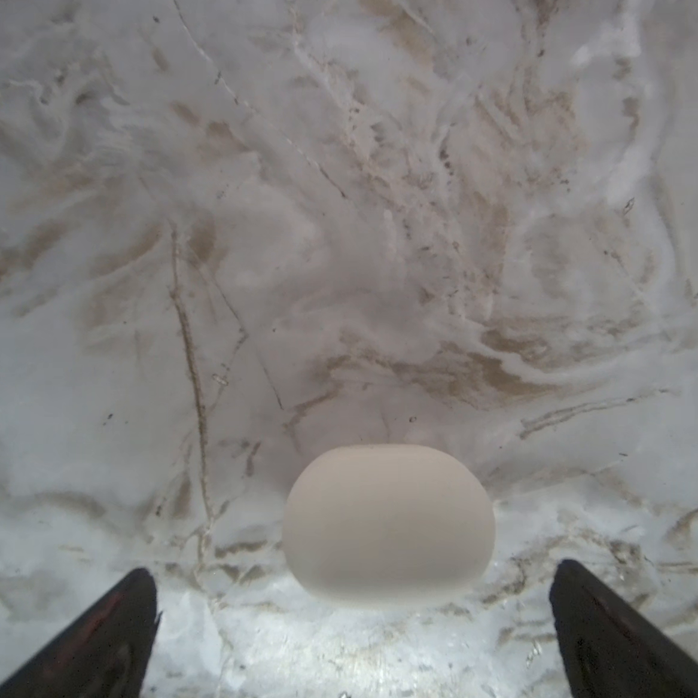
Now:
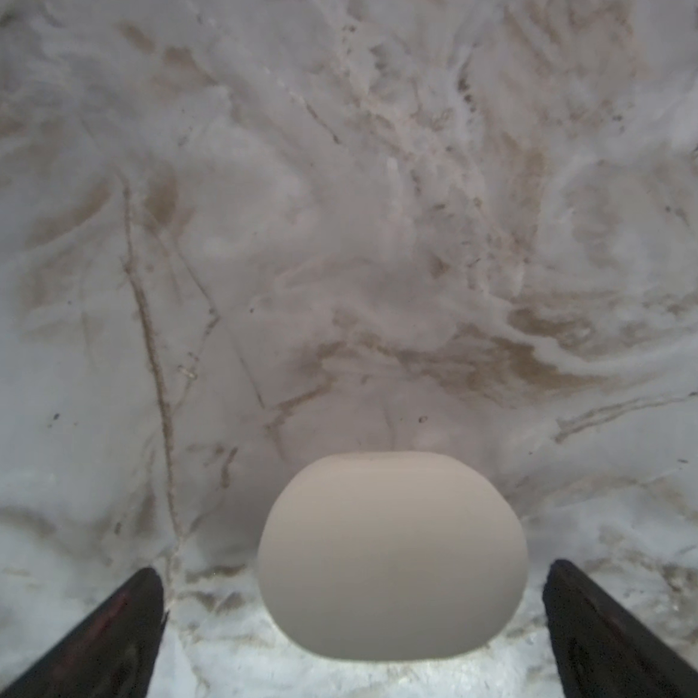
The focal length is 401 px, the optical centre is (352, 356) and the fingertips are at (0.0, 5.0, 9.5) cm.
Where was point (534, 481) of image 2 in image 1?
[503, 470]
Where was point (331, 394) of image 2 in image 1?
[338, 398]
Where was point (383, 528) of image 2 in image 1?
[383, 500]
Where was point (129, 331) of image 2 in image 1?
[173, 346]
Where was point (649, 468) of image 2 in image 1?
[597, 460]
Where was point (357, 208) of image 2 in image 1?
[359, 249]
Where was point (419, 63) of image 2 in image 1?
[409, 137]
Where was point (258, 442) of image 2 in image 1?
[277, 438]
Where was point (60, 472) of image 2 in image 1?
[111, 463]
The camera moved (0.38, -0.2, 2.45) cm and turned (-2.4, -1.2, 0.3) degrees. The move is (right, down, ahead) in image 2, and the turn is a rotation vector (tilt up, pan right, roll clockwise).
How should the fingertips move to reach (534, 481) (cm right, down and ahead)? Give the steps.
Same point in image 1: (503, 470)
Lens distortion: small
With the camera's turn undone = (503, 470) rotated by (2.4, 1.2, -0.3) degrees = (512, 452)
Disparity in y = 452 - 481 = -29 px
Pixels from centre = 452 - 356 = 96 px
Depth = (focal length * move down - pixels from centre * move ahead) / disparity = (401 * (-0.2) - 96 * 2.45) / (-29) = (-80.2 - 235.2) / (-29) = -315.4 / (-29) = 10.9 cm
Right of the camera: about 4.9 cm
Down from the camera: about 3.2 cm
Offset = (right, down, depth) - fingertips = (4.9, 3.2, 10.9) - (0.0, 5.0, 9.5) = (4.9, -1.8, 1.4) cm
Between the fingers? no
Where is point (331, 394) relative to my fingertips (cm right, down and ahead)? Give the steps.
Same point in image 1: (338, 398)
Lens distortion: small
With the camera's turn undone = (338, 398) rotated by (2.4, 1.2, -0.3) degrees = (347, 381)
Disparity in x = 347 - 331 = 16 px
Pixels from centre = 347 - 352 = -5 px
Depth = (focal length * move right - pixels from centre * move ahead) / disparity = (401 * 0.38 - (-5) * 2.45) / 16 = (152.38 - (-12.25)) / 16 = 164.63 / 16 = 10.3 cm
Right of the camera = (x - centre x) * depth / focal length = (331 - 352) * 10.3 / 401 = -0.5 cm
Down from the camera = (y - centre y) * depth / focal length = (394 - 356) * 10.3 / 401 = 1.0 cm
Offset = (right, down, depth) - fingertips = (-0.5, 1.0, 10.3) - (0.0, 5.0, 9.5) = (-0.5, -4.0, 0.8) cm
Between the fingers? no
